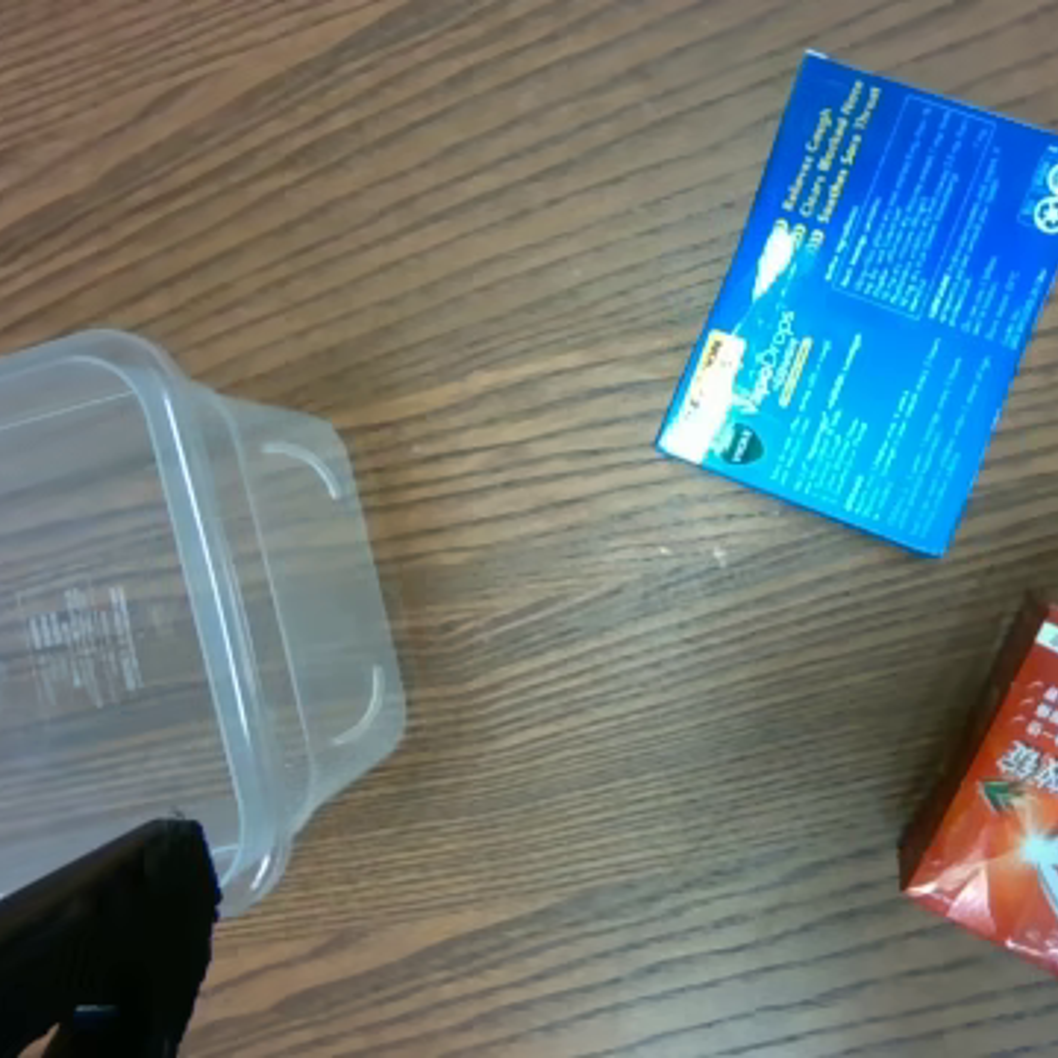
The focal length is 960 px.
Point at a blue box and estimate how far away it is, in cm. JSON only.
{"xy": [918, 207], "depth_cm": 24.5}
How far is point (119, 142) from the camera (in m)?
0.32
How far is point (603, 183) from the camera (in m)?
0.29
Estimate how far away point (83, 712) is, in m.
0.33
